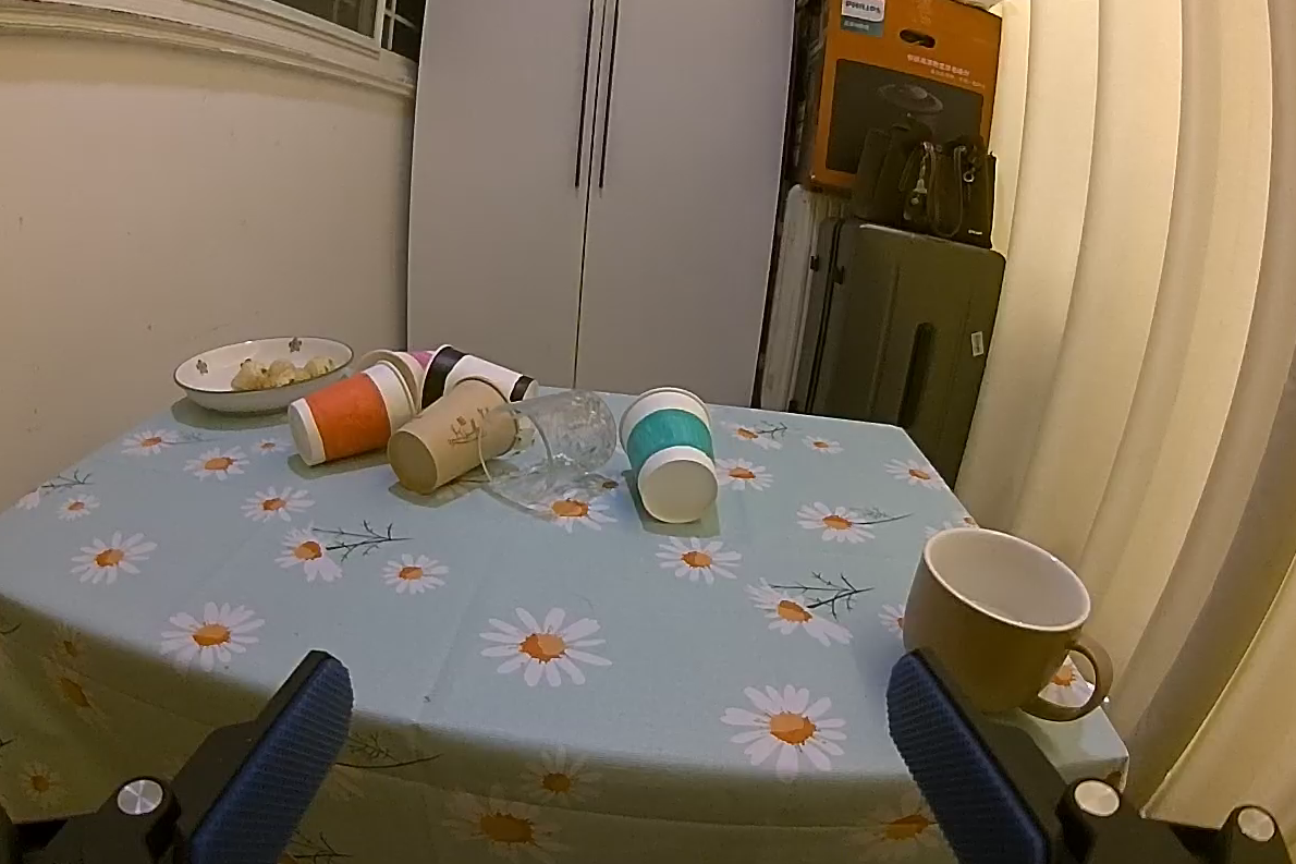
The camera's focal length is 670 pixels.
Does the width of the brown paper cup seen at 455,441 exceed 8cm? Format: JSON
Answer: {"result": false}
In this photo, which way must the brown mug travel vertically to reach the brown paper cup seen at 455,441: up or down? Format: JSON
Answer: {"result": "up"}
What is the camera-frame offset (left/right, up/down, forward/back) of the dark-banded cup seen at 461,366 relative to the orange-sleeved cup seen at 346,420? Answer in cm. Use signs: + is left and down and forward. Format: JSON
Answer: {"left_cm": -7.8, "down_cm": -5.2, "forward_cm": 7.3}
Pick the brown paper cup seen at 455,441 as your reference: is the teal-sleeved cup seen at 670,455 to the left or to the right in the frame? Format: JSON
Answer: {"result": "right"}
